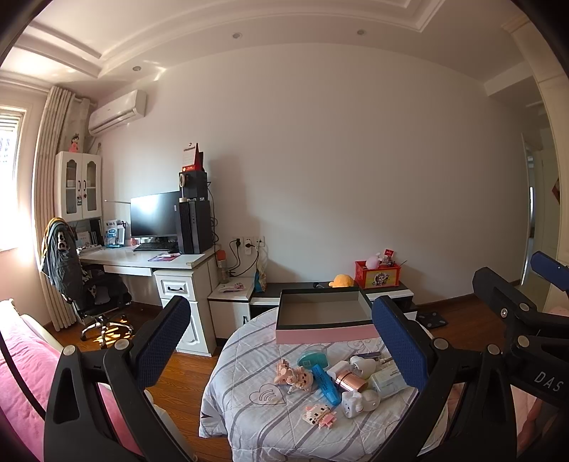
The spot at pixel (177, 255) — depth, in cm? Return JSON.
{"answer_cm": 141.5}
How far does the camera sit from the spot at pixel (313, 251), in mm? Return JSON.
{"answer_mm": 1718}
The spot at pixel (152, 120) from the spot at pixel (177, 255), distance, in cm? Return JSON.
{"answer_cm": 139.7}
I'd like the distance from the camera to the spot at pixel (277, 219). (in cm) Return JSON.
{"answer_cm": 170.6}
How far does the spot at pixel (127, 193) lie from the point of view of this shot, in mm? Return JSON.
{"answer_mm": 1778}
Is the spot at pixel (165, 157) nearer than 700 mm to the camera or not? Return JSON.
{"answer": false}
